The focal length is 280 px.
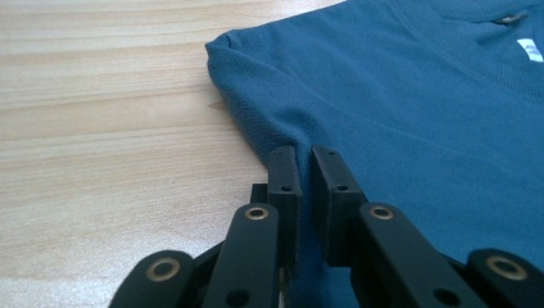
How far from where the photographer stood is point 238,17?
172 mm

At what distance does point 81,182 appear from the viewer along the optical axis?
0.350ft

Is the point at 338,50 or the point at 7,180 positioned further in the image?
the point at 338,50

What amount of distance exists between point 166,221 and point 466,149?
0.423ft

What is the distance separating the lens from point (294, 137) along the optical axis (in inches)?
3.98

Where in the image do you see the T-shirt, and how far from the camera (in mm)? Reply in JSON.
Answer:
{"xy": [398, 109], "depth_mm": 134}

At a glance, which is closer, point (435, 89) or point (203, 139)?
point (203, 139)

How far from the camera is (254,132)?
10.5cm

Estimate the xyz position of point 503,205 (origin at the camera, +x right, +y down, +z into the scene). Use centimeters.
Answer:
(8.4, 1.9, 10.1)

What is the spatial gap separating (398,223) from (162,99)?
114mm

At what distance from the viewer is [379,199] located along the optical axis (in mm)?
98

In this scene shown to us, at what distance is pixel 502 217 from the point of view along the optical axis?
0.099 m

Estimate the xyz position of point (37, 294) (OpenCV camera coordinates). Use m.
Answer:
(-0.074, 0.044, 0.087)

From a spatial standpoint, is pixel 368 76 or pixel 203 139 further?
pixel 368 76

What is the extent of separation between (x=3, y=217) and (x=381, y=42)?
7.69 inches

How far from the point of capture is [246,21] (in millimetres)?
171

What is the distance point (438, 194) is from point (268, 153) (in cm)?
6.4

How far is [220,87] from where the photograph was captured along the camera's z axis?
0.116 metres
